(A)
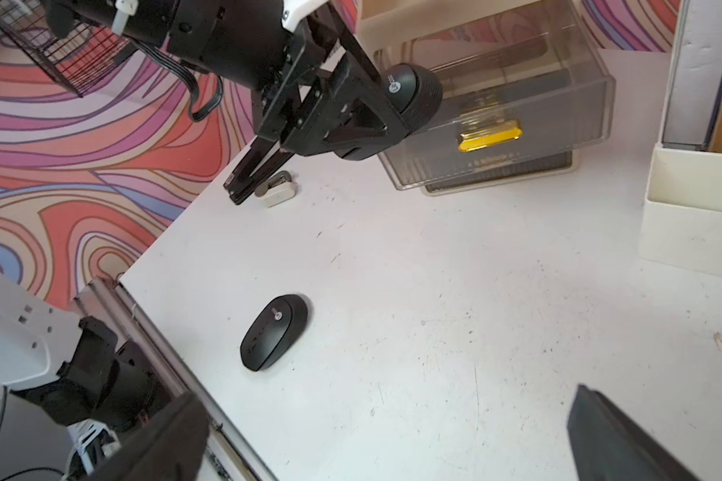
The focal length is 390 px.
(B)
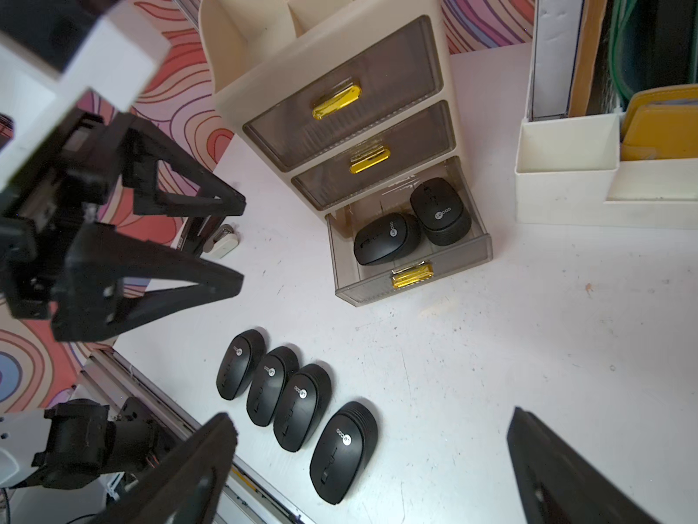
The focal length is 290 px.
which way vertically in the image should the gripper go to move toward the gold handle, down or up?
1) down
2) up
2
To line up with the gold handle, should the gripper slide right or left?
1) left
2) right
1
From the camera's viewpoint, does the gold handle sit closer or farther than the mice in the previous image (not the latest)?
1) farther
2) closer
2
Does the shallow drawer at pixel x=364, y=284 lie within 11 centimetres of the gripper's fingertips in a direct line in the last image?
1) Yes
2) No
2
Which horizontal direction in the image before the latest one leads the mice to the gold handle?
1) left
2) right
2
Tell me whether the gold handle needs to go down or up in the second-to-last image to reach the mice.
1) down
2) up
1
